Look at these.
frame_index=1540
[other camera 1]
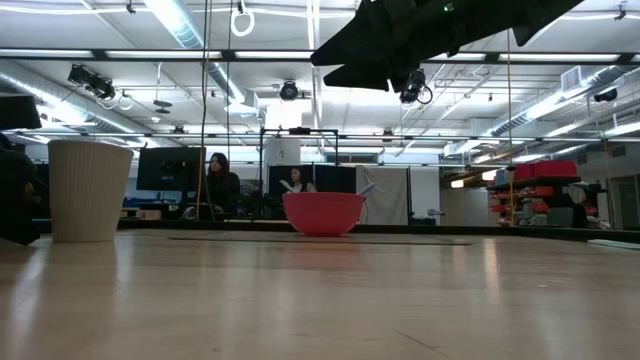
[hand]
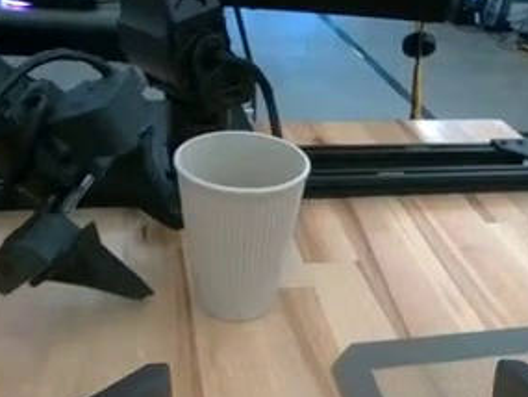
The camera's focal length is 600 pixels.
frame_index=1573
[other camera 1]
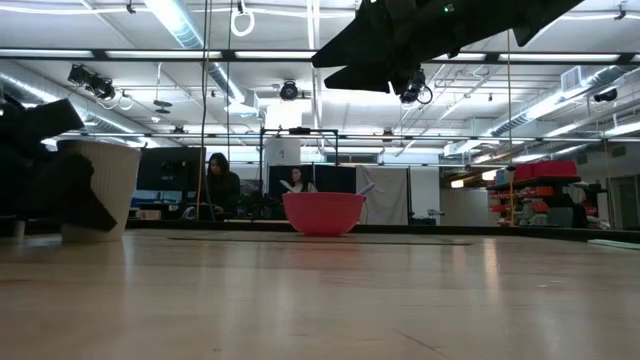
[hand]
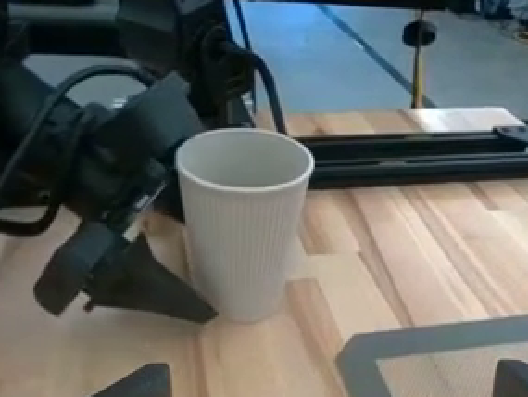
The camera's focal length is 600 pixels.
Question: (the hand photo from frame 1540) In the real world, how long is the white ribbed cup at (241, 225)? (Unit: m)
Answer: roughly 0.127 m

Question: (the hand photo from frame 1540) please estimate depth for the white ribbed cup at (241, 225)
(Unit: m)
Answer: roughly 0.360 m

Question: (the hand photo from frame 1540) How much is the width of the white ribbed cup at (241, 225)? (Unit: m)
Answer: roughly 0.073 m

